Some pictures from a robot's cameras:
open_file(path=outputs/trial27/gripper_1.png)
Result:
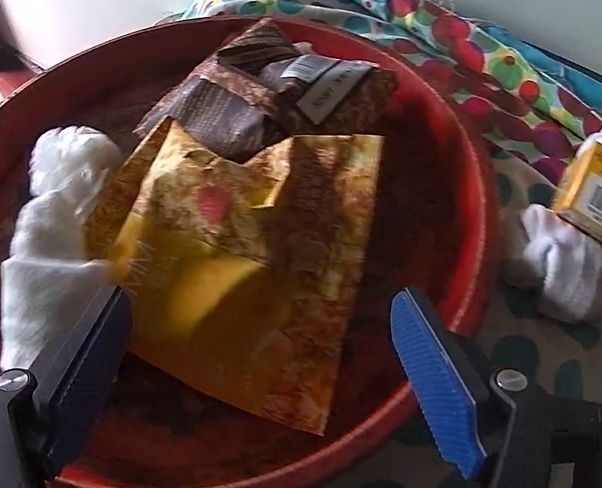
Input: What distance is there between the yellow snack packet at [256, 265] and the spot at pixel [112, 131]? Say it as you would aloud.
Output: one hundred eighty-three millimetres
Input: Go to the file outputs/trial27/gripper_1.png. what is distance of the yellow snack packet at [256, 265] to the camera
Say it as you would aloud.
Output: one hundred sixty-nine millimetres
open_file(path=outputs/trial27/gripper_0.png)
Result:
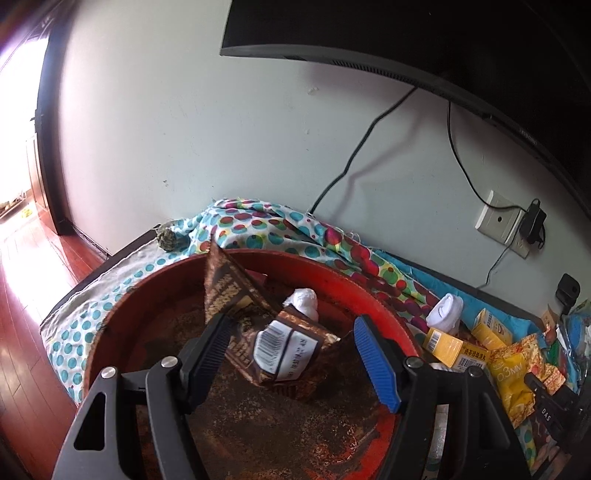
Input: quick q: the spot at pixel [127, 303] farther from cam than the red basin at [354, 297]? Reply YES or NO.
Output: NO
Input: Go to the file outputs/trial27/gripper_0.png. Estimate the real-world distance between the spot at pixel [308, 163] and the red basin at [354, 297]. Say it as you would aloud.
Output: two hundred fifty-seven millimetres
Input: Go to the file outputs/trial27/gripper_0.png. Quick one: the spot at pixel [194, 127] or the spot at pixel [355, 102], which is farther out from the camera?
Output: the spot at pixel [194, 127]
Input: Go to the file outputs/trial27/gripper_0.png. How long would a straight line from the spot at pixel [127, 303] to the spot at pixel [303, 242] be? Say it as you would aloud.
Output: two hundred sixty-two millimetres
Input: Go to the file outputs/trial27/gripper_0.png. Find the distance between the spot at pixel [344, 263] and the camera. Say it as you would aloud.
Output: three hundred fifty-six millimetres
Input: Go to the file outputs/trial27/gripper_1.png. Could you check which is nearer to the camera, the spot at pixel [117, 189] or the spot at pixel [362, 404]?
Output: the spot at pixel [362, 404]
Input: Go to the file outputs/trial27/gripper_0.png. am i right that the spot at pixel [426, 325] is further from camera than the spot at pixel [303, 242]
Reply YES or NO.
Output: NO
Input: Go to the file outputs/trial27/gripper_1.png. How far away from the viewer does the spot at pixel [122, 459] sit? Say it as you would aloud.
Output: one hundred fifty-eight millimetres
